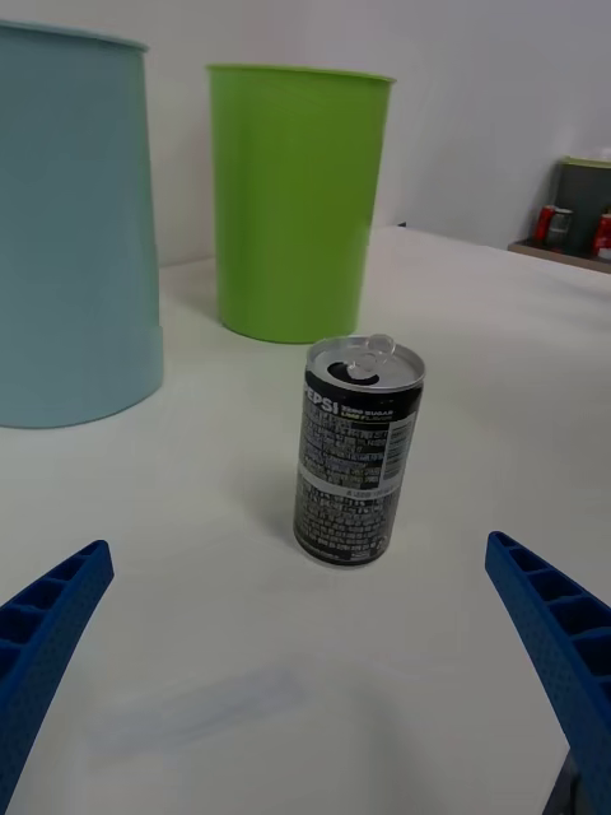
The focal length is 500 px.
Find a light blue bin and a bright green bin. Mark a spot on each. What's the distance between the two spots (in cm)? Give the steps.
Light blue bin: at (79, 282), depth: about 29.8 cm
Bright green bin: at (295, 176), depth: about 40.6 cm
Difference in the image plane: about 17.1 cm
Depth difference = 40.6 - 29.8 = 10.8 cm
Straight-line distance = sqrt(difference in the image plane^2 + depth difference^2) = sqrt(17.1^2 + 10.8^2) = 20.2 cm
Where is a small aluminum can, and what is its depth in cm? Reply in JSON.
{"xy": [546, 213], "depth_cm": 150.7}
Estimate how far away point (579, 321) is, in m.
0.584
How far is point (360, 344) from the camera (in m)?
0.235
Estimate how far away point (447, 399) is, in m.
0.403
